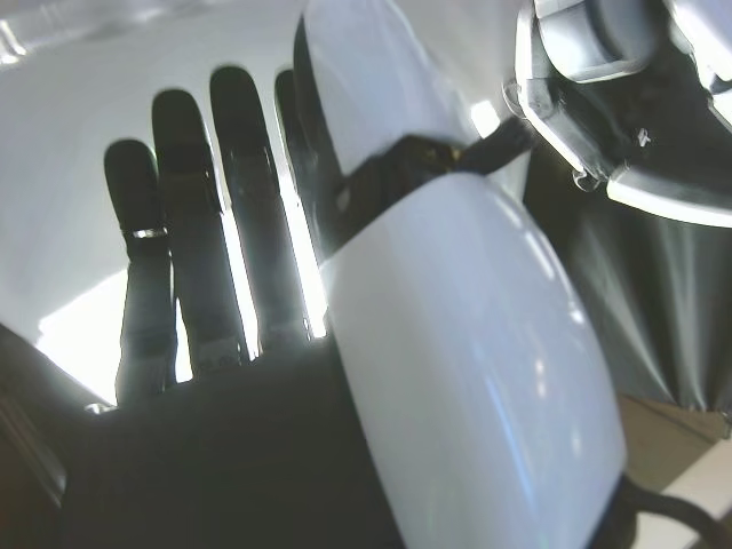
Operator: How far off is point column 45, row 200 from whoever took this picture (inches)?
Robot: 8.3 in
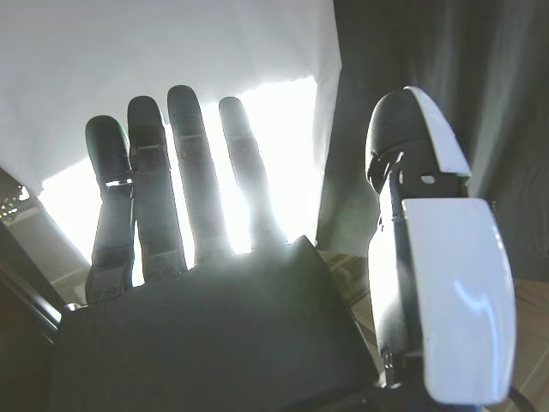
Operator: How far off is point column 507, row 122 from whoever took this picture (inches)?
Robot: 25.7 in
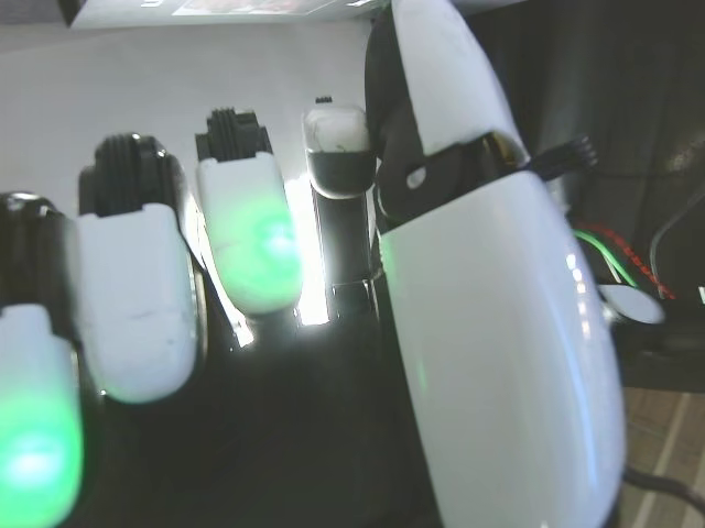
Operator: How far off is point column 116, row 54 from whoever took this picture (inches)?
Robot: 11.3 in
